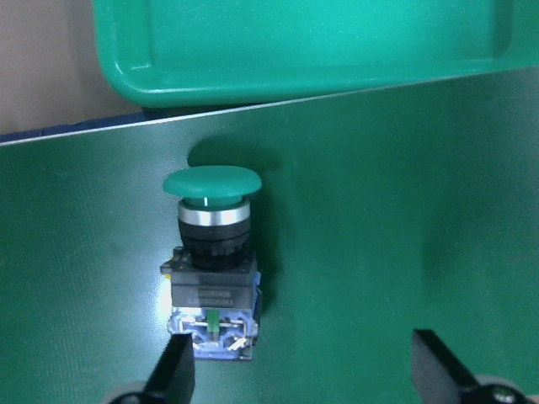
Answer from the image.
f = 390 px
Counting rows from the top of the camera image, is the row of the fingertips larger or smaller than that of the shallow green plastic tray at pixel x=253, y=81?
larger
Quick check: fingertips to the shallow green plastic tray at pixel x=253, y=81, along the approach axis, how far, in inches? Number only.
2.6
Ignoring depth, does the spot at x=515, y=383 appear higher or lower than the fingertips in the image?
lower
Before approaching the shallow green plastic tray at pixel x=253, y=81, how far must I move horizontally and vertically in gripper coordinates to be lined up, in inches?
0.9 to the left, then 4.6 up
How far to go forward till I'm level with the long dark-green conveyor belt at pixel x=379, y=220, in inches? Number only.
0.8
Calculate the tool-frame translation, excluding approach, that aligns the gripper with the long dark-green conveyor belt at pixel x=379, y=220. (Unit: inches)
1.4 to the right, then 1.9 up
